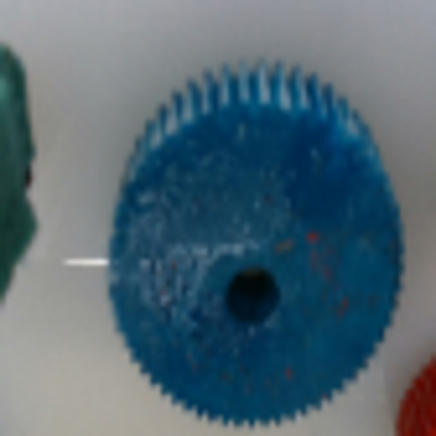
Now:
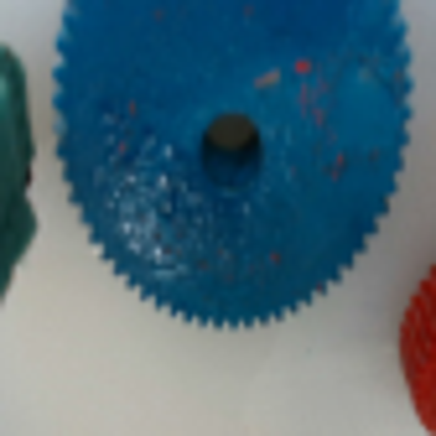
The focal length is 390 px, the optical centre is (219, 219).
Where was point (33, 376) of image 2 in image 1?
[40, 363]
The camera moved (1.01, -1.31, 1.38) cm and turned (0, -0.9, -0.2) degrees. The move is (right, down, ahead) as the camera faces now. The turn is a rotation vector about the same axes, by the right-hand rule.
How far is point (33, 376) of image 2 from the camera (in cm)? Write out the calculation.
In image 1: (40, 363)
Lens distortion: too large to triangulate
Estimated depth ~ 40.5 cm
